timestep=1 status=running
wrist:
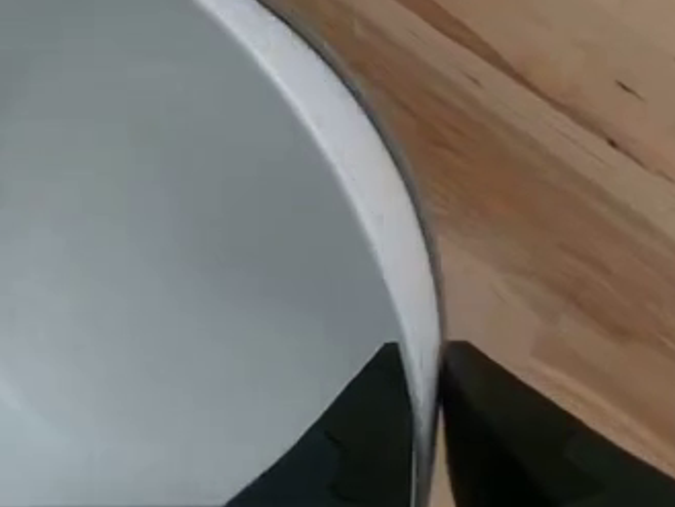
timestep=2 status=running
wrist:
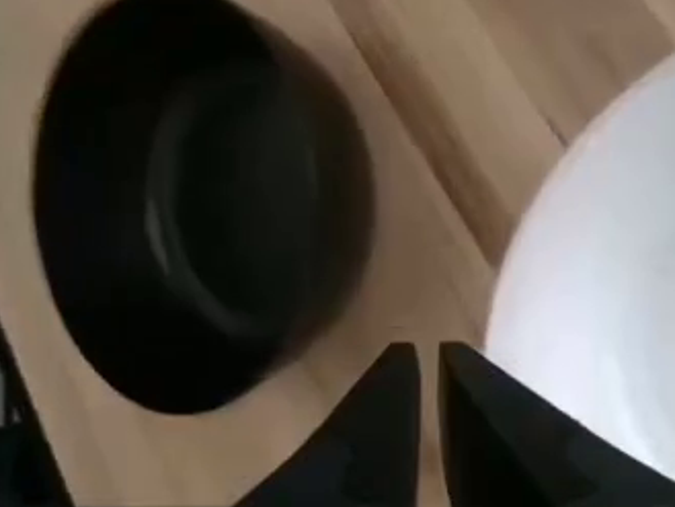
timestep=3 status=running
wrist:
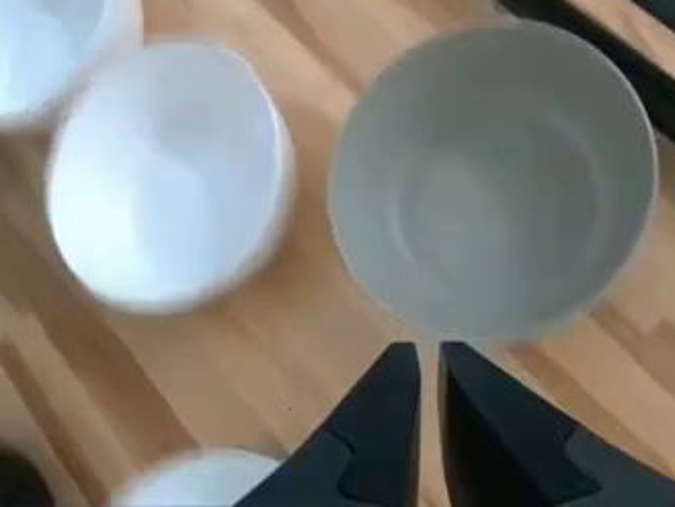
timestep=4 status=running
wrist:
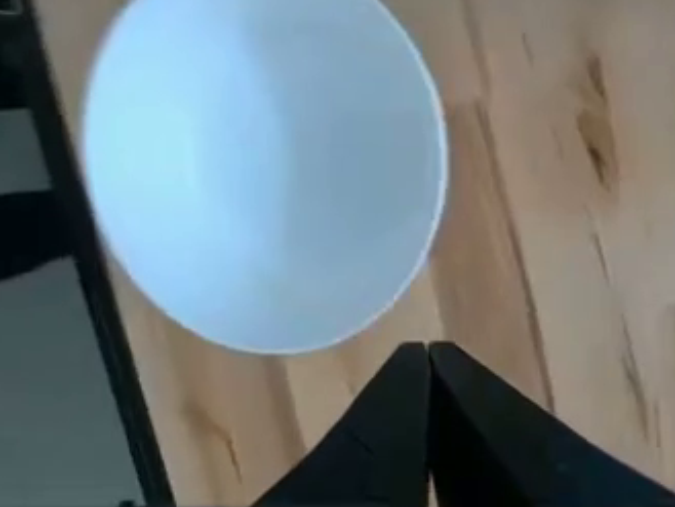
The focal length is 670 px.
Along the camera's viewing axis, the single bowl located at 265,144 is 310 millimeters out.
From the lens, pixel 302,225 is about 307 millimeters away.
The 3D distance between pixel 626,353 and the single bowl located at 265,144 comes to 187 millimeters.
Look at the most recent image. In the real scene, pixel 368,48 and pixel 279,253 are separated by 99 millimeters, point to point.
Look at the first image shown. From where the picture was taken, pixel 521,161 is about 178 millimeters away.
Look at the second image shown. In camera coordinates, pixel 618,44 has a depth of 208 millimeters.
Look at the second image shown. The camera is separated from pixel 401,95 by 258 millimeters.
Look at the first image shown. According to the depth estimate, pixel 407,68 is 174 millimeters from the camera.
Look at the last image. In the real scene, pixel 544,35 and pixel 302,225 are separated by 132 millimeters, point to point.
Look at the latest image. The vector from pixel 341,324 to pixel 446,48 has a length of 128 millimeters.
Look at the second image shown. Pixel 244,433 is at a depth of 324 millimeters.
